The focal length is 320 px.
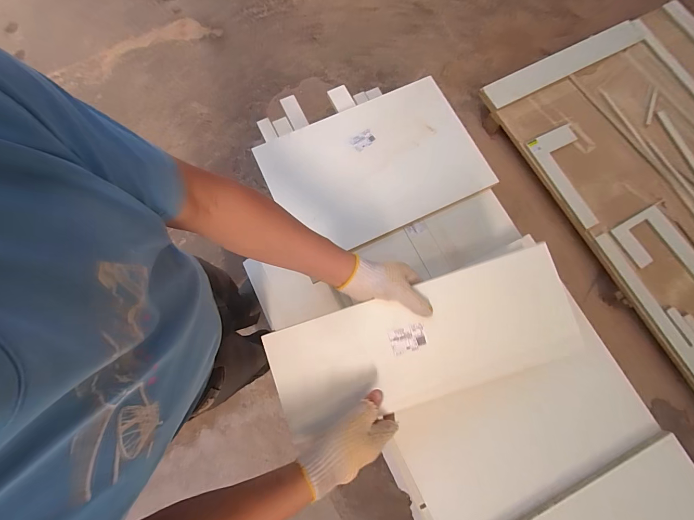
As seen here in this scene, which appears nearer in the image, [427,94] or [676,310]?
[427,94]

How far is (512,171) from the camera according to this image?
5.107ft

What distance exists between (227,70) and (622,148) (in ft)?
6.478

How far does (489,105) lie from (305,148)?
1.222 m

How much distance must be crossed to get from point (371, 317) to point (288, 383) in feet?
0.559

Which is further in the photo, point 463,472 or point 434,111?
point 434,111

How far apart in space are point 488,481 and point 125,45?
99.11 inches

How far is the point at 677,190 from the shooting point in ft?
4.479

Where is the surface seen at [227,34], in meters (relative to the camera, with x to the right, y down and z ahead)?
(-0.669, -1.258, 1.793)

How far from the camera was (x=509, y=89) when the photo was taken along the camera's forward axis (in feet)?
4.974

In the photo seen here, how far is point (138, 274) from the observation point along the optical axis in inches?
10.61

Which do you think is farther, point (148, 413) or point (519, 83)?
point (519, 83)

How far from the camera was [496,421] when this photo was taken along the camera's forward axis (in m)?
0.611

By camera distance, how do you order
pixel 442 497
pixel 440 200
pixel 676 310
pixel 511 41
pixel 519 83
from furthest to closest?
pixel 511 41 > pixel 519 83 > pixel 676 310 > pixel 440 200 > pixel 442 497

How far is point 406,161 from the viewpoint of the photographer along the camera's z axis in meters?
0.746

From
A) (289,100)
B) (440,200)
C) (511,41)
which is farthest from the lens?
(511,41)

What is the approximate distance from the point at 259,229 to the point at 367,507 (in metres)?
1.321

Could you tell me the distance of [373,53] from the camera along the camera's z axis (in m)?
1.771

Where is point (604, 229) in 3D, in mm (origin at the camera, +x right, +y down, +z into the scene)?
(1070, -127, 1337)

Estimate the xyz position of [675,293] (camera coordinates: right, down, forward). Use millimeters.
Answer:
(1291, 130, 1266)

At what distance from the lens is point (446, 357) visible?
0.508m

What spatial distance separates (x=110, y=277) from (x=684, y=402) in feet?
6.139

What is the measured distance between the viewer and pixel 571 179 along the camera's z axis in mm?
1400
